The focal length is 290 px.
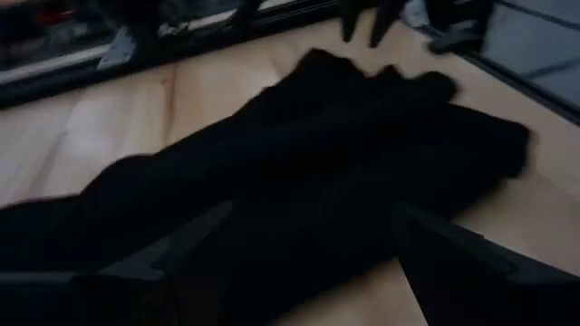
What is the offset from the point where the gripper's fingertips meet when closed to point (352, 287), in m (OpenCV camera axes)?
(0.025, 0.051, 0.059)

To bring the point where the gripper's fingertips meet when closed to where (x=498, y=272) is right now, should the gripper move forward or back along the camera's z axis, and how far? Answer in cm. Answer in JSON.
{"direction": "back", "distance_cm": 5.0}

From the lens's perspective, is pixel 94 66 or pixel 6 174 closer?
pixel 6 174

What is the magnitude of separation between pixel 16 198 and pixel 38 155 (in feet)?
0.23

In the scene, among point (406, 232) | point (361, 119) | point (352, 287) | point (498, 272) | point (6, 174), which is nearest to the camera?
point (498, 272)

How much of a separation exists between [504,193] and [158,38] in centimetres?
46.7

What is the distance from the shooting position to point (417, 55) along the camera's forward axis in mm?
339

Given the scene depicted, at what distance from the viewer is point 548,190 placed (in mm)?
188

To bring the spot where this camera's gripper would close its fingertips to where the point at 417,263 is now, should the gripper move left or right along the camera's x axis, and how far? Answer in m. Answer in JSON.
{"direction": "right", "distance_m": 0.028}

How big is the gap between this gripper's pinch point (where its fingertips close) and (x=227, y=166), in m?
0.11

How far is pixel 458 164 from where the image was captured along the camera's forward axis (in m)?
0.20

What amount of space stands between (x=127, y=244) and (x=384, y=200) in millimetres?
173

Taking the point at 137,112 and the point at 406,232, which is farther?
the point at 137,112

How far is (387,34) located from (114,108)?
37.4 cm

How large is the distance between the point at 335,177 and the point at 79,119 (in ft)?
1.16

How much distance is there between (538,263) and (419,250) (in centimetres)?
2.9

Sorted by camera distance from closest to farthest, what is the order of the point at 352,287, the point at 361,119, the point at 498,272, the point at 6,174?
the point at 498,272, the point at 352,287, the point at 361,119, the point at 6,174

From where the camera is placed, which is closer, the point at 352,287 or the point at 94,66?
the point at 352,287

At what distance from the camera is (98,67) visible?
1.444ft

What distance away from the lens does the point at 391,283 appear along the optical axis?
6.52 inches

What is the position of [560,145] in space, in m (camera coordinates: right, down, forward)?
(0.196, -0.015, 0.212)

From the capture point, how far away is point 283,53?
1.328ft

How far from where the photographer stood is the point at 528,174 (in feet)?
0.65

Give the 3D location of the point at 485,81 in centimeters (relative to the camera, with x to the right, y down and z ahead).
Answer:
(18.7, -8.1, 28.1)

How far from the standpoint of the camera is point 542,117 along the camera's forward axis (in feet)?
0.77

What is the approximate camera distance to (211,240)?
79 millimetres

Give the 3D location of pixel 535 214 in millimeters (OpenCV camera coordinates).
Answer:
(150, 30, 179)
